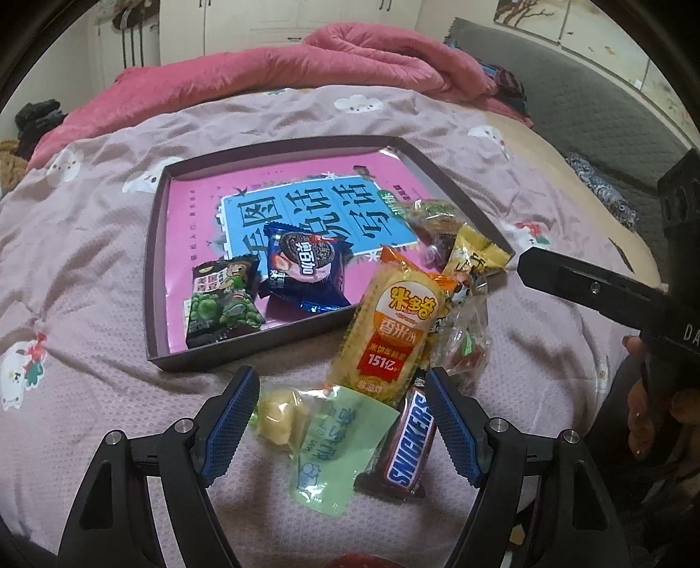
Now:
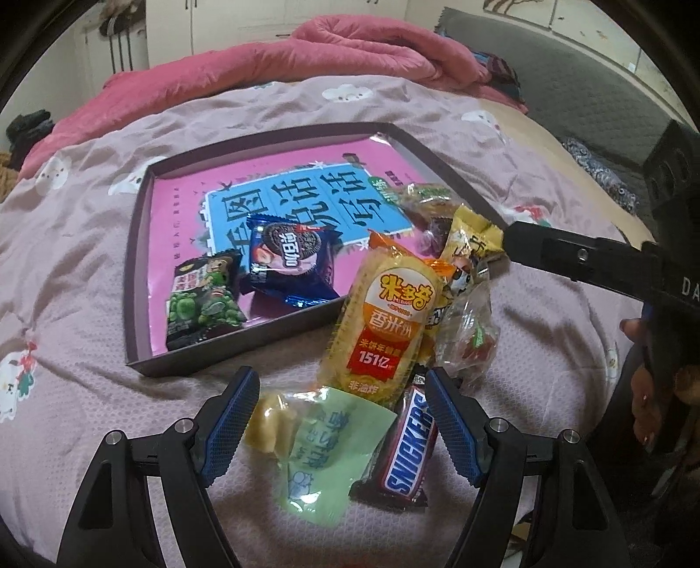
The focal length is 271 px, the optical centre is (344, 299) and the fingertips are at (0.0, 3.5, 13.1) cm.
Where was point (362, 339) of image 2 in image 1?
[372, 344]
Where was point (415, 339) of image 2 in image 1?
[418, 345]
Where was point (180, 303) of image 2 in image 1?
[202, 303]
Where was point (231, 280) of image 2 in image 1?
[249, 284]
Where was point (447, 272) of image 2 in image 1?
[449, 286]
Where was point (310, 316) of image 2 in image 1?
[324, 321]
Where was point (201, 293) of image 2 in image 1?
[223, 295]
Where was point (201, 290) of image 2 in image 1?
[222, 292]
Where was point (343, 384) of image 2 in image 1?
[352, 384]
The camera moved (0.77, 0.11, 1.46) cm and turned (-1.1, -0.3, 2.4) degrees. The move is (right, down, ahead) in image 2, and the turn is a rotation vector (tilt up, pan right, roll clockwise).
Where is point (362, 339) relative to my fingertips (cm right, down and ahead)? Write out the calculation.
Match in image 1: (372, 344)
Lens distortion: small
With the camera's turn undone = (372, 344) rotated by (1.1, 0.3, -2.4) degrees = (375, 337)
Disparity in x = 375 − 362 = 13 px
Pixels from centre = 375 − 344 = 31 px
Depth = (focal length × move right − pixels from centre × move ahead) / disparity = (271 × 0.77 − 31 × 1.46) / 13 = (208.67 − 45.26) / 13 = 163.41 / 13 = 12.6 cm
Right of the camera = (x − centre x) × depth / focal length = (362 − 344) × 12.6 / 271 = 0.8 cm
Down from the camera = (y − centre y) × depth / focal length = (339 − 299) × 12.6 / 271 = 1.9 cm
From the fingertips = (right, down, depth) − fingertips = (0.8, 1.9, 12.6) − (0.0, 3.5, 13.1) = (0.8, -1.6, -0.5) cm
Would closing now pinch that exact spot? maybe
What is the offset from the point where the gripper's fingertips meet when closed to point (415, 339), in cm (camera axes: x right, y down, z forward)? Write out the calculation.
Match in image 1: (418, 345)
Lens distortion: small
With the camera's turn undone = (418, 345) rotated by (1.1, 0.3, -2.4) degrees = (421, 337)
Disparity in x = 421 − 415 = 6 px, too small to triangulate
Depth by eye ≈ 12.8 cm
Right of the camera ≈ 3.5 cm
Down from the camera ≈ 2.0 cm
From the fingertips = (right, down, depth) − fingertips = (3.5, 2.0, 12.8) − (0.0, 3.5, 13.1) = (3.5, -1.5, -0.3) cm
Would closing now pinch that exact spot? maybe
